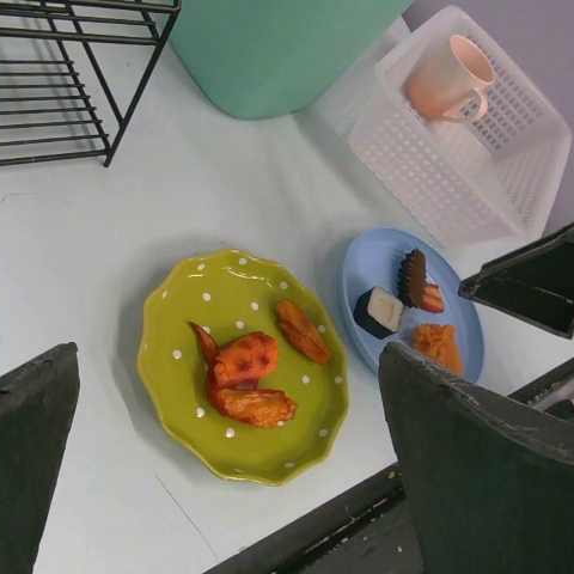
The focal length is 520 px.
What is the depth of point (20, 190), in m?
0.406
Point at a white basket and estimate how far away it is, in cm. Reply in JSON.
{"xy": [495, 170], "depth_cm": 78.6}
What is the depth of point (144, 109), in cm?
50.6
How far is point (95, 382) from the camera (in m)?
0.373
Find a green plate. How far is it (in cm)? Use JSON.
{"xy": [224, 287], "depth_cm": 45.2}
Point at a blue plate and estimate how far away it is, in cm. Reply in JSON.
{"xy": [379, 250], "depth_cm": 57.0}
